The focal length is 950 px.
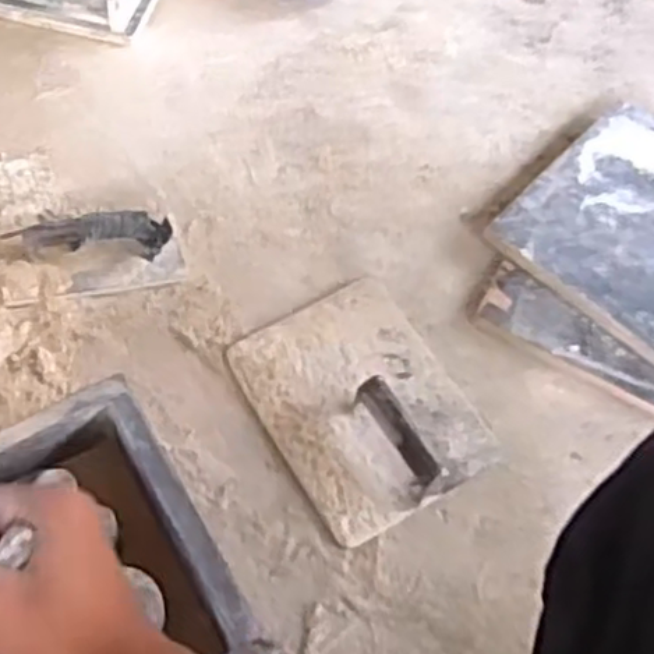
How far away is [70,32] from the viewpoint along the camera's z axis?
999 millimetres

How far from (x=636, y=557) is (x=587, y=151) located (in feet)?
2.158

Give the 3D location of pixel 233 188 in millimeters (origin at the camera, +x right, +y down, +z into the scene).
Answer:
(-97, -142, 959)

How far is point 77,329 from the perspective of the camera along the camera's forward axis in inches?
33.88

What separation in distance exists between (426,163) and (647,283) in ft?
0.776

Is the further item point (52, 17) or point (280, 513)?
point (52, 17)

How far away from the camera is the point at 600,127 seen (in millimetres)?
1012

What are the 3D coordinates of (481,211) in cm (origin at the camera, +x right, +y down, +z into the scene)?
(14.8, -11.6, 96.1)

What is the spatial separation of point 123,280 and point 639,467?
1.878 feet

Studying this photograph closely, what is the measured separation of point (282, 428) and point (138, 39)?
1.539 feet

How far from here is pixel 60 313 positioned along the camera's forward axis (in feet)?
2.824

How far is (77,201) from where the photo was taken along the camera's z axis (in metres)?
0.929

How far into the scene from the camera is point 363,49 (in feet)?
3.460

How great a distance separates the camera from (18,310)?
850mm

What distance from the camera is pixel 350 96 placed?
40.13 inches

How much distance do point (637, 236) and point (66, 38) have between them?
0.621 m

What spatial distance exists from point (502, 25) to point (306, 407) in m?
0.538

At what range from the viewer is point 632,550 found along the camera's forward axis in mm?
409

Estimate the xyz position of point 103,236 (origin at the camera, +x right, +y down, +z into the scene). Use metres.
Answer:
(-0.206, -0.084, 0.853)
